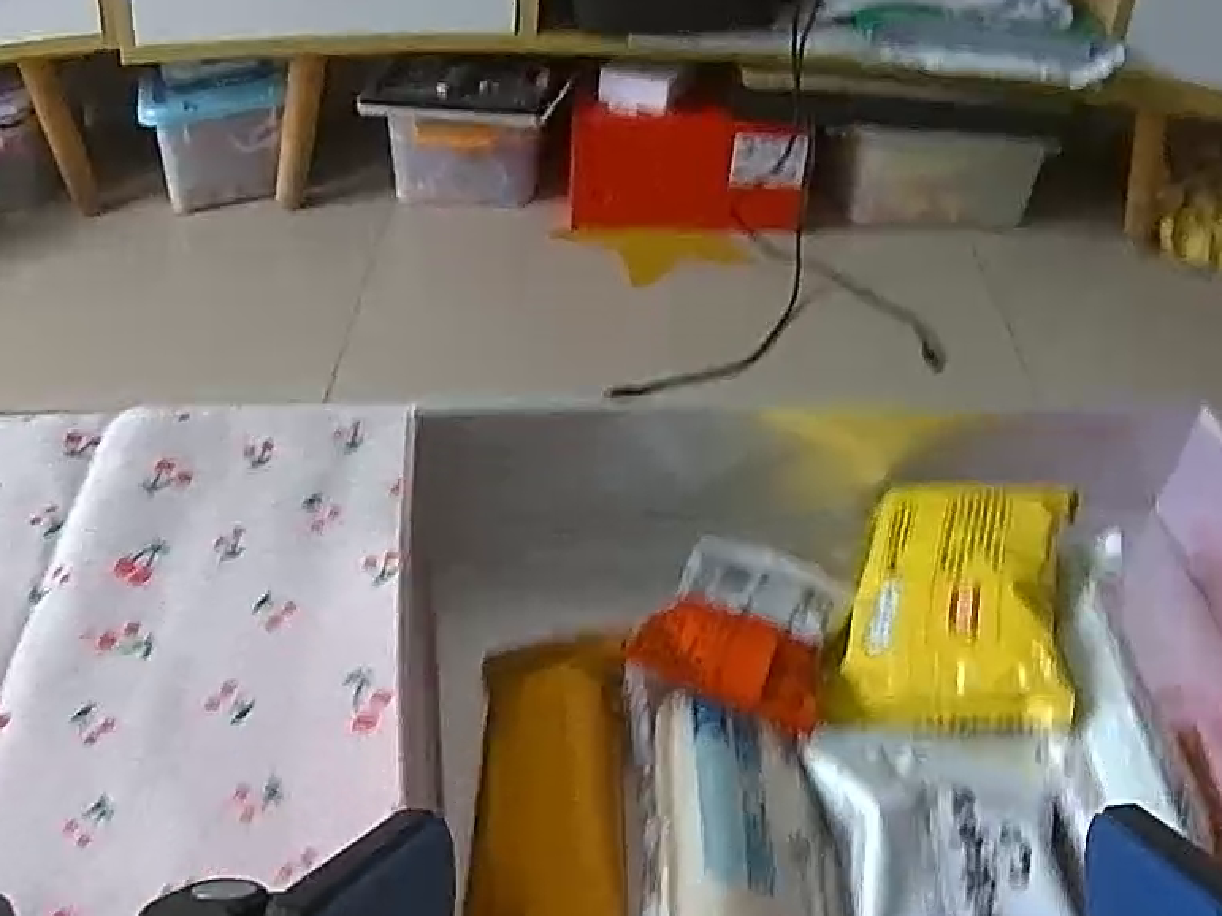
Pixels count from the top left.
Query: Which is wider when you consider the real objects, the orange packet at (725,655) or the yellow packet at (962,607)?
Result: yellow packet
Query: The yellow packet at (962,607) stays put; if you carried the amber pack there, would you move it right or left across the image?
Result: right
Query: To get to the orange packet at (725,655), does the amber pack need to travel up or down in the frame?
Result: up
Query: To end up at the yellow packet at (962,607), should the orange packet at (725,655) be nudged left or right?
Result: right
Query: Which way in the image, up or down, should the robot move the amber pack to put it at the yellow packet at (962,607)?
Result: up
